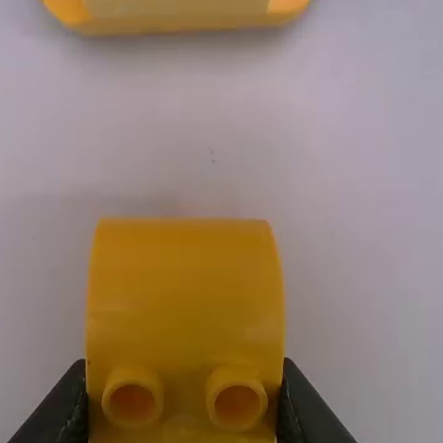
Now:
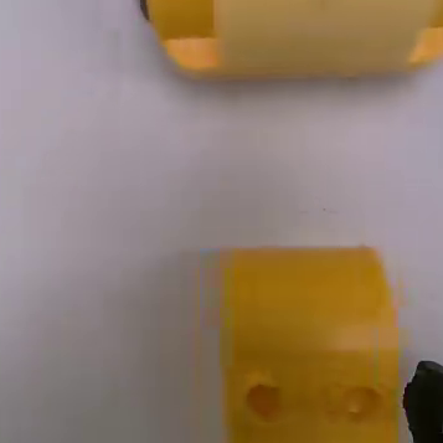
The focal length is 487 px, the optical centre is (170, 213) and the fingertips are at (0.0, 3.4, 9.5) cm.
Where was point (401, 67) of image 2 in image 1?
[267, 19]
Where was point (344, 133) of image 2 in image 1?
[229, 87]
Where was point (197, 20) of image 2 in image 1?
out of view
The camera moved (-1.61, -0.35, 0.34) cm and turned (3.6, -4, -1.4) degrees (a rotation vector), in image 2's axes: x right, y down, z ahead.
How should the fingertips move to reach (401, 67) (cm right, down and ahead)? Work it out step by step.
Same point in image 1: (267, 19)
Lens distortion: small
Without the rotation = (267, 19) rotated by (-3.6, 4, 1.4) degrees = (305, 54)
Parallax in x = 305 - 401 = -96 px
Pixels from centre = 305 - 170 = 135 px
Depth = (focal length * move right - pixels from centre * move ahead) / parallax = (487 * (-1.61) - 135 * 0.34) / (-96) = (-784.07 - 45.9) / (-96) = -829.97 / (-96) = 8.6 cm
Right of the camera = (x - centre x) * depth / focal length = (401 - 170) * 8.6 / 487 = 4.1 cm
Down from the camera = (y - centre y) * depth / focal length = (67 - 213) * 8.6 / 487 = -2.6 cm
From the fingertips = (right, down, depth) - fingertips = (4.1, -2.6, 8.6) - (0.0, 3.4, 9.5) = (4.1, -6.0, -0.9) cm
If I closed now, would that point be between the fingertips? no
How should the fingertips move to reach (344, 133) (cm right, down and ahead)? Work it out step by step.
Same point in image 1: (229, 87)
Lens distortion: small
Without the rotation = (229, 87) rotated by (-3.6, 4, 1.4) degrees = (265, 120)
Parallax in x = 265 - 344 = -79 px
Pixels from centre = 265 - 170 = 95 px
Depth = (focal length * move right - pixels from centre * move ahead) / parallax = (487 * (-1.61) - 95 * 0.34) / (-79) = (-784.07 - 32.3) / (-79) = -816.37 / (-79) = 10.3 cm
Right of the camera = (x - centre x) * depth / focal length = (344 - 170) * 10.3 / 487 = 3.7 cm
Down from the camera = (y - centre y) * depth / focal length = (133 - 213) * 10.3 / 487 = -1.7 cm
From the fingertips = (right, down, depth) - fingertips = (3.7, -1.7, 10.3) - (0.0, 3.4, 9.5) = (3.7, -5.1, 0.8) cm
If I closed now, would that point be between the fingertips? no
